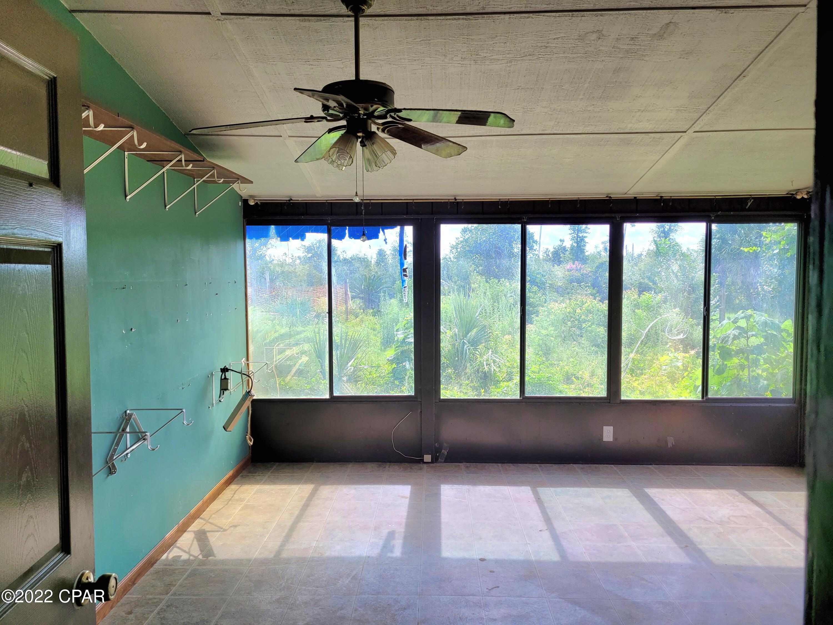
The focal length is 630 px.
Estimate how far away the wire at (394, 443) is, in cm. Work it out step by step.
Endpoints: (408, 412), (418, 460)
True size ≈ 40.2 cm
Size in the image = sqrt((418 - 408)^2 + (460 - 412)^2) = 49 px
Distance from the camera = focal length * true size / size in the image = 630 * 40.2 / 49 = 516.9 cm
